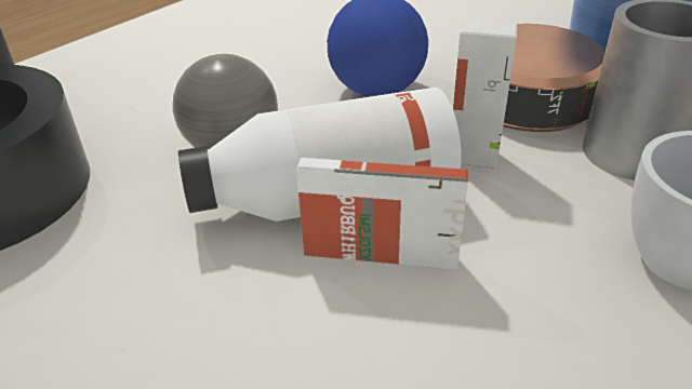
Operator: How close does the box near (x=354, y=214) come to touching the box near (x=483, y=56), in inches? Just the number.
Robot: 2.9
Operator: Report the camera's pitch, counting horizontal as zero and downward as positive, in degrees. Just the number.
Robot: 38
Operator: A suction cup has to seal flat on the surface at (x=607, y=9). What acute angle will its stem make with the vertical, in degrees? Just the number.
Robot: 88
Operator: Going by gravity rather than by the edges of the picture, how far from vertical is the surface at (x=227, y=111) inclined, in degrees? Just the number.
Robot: 24
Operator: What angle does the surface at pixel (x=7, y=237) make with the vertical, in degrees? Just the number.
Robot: 0
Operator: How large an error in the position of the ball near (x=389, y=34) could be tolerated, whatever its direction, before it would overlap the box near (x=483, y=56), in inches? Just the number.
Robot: 1.9
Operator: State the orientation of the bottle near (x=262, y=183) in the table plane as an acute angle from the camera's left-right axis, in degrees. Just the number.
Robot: 15
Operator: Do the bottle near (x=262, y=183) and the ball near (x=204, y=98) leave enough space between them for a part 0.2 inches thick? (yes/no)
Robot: Yes.
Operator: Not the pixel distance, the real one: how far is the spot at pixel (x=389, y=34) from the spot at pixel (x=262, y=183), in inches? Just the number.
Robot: 5.3
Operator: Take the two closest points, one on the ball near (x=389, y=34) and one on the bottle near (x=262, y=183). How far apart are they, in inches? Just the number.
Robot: 1.8
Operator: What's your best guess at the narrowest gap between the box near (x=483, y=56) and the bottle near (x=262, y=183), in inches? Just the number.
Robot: 0.4
